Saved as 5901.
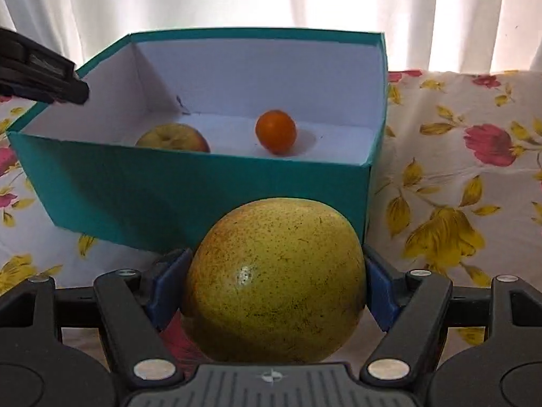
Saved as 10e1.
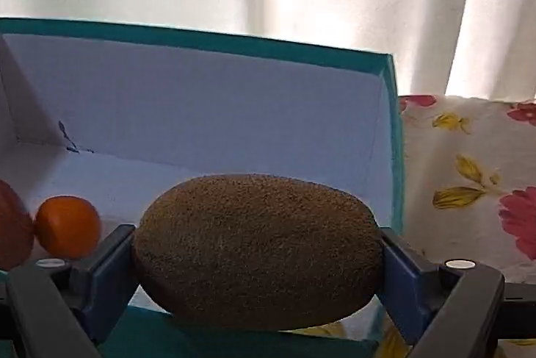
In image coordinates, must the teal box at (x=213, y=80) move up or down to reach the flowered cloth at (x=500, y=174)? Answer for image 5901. down
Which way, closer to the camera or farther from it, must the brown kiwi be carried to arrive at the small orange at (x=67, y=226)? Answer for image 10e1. farther
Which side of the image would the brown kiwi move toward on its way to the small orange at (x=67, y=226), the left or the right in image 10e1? left
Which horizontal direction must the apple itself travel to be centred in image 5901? right
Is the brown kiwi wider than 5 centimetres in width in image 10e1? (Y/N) N
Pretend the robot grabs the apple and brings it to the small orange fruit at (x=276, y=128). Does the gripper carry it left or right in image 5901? right
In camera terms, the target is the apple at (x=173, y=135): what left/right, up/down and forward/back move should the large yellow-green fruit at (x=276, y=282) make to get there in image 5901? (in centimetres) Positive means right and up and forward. -8.5, 5.0, 23.6
